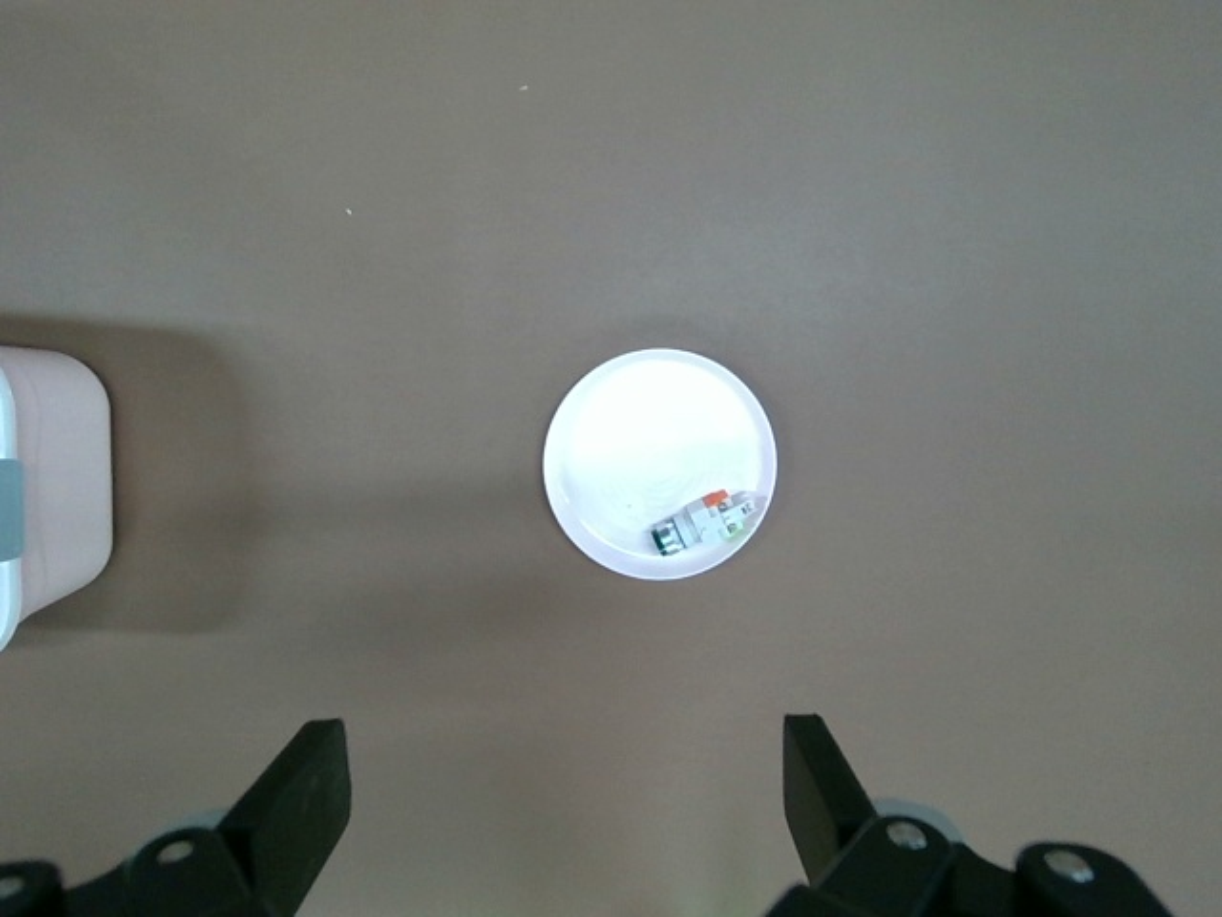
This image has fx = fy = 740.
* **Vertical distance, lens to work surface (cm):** 59.9
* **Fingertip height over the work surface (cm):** 44.4
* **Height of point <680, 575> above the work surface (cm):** 1.7
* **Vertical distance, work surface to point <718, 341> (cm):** 0.0
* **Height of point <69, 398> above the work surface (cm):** 5.6
